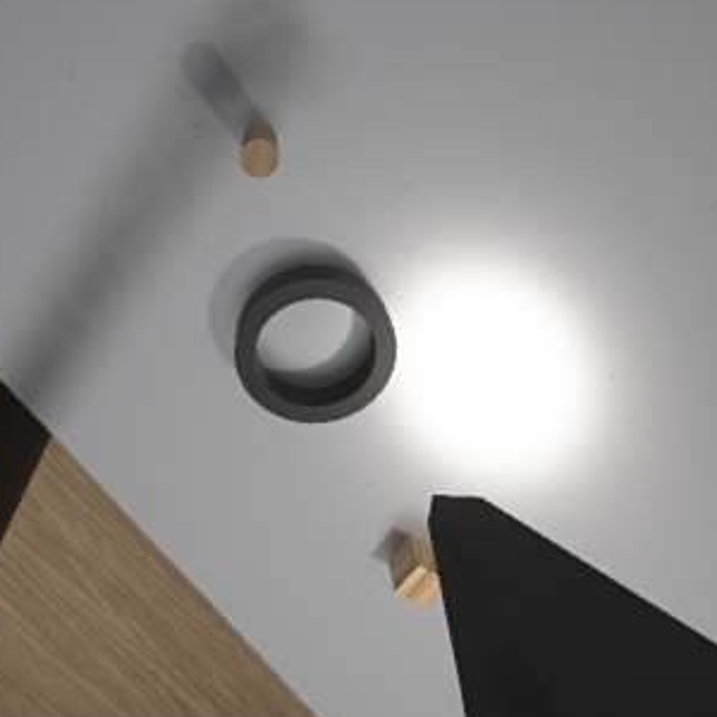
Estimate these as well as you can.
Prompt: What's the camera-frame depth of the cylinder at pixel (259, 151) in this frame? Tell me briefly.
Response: Maybe 0.361 m.

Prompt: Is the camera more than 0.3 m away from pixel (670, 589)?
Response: Yes.

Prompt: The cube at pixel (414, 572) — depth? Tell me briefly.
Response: About 0.530 m.

